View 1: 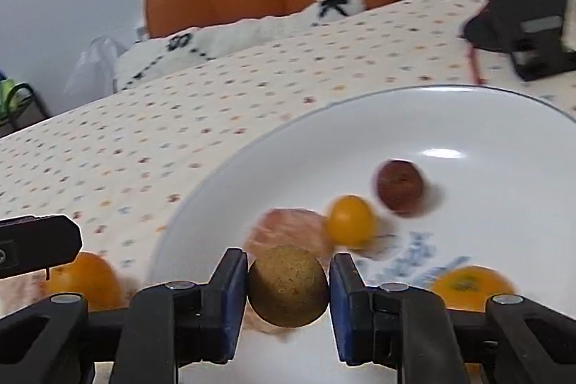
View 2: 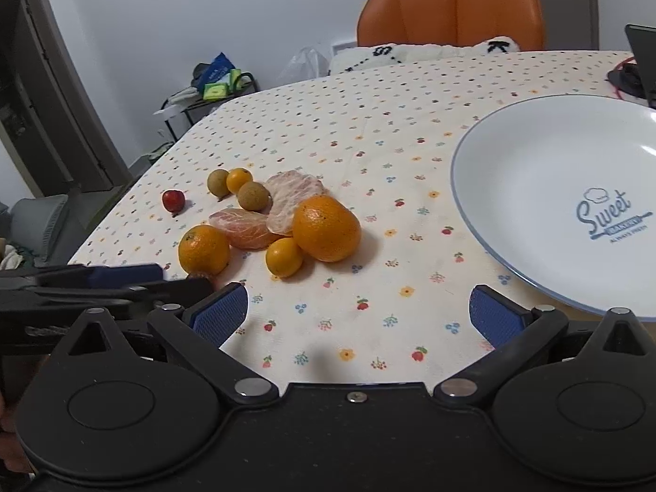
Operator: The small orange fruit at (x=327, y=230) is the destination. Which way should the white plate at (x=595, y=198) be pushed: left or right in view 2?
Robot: Left
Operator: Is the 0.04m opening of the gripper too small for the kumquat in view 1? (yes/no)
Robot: No
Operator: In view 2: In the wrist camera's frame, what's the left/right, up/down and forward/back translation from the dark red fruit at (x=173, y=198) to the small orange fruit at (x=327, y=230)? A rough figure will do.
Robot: 0.17m to the right, then 0.02m down, then 0.12m back
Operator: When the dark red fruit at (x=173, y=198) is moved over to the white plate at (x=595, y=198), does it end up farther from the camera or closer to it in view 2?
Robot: Closer
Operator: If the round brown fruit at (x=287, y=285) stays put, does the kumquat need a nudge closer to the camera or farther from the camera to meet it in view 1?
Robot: Closer
